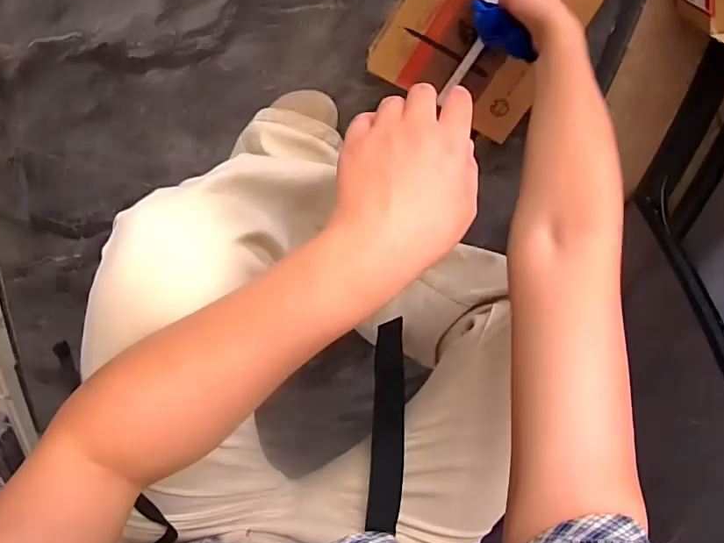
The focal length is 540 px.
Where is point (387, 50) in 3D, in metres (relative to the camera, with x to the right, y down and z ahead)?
(0.034, -0.259, 0.599)

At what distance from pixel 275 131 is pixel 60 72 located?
0.352 m

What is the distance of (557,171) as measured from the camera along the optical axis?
1.172ft

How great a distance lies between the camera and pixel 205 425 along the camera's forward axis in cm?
28.6

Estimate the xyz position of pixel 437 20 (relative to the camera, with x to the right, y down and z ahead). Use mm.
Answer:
(93, -279, 559)

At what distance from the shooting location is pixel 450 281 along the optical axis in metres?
0.601

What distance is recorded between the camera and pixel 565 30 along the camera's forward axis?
1.352ft

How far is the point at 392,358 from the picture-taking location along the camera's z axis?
1.918ft

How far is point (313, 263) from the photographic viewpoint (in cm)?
27.9

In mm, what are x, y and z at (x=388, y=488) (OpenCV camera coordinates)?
(31, 209, 486)

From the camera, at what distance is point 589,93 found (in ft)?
1.238

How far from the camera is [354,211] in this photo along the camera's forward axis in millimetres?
291

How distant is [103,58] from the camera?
2.155 ft
